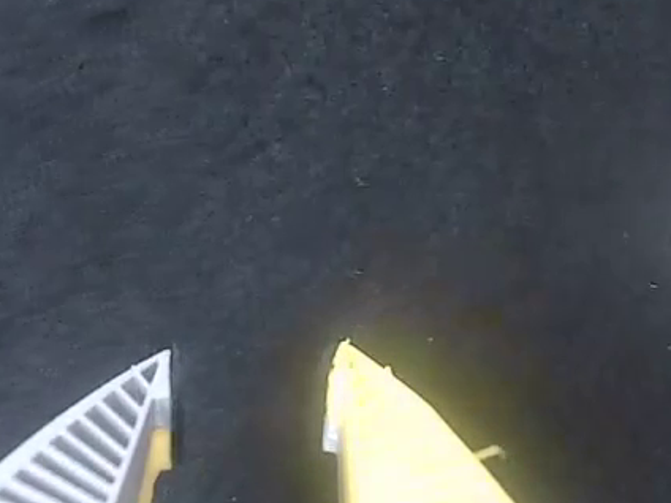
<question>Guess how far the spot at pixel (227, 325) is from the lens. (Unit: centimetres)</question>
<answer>approx. 17.5 cm</answer>
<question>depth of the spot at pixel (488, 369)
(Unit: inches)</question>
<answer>approx. 7.5 in</answer>
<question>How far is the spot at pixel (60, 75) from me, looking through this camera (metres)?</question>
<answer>approx. 0.172 m</answer>
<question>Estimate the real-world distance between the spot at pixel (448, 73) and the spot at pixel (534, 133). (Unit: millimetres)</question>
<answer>approx. 28 mm</answer>
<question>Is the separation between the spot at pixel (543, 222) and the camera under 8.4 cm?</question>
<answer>no</answer>
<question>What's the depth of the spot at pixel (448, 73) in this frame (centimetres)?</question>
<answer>approx. 19.8 cm</answer>
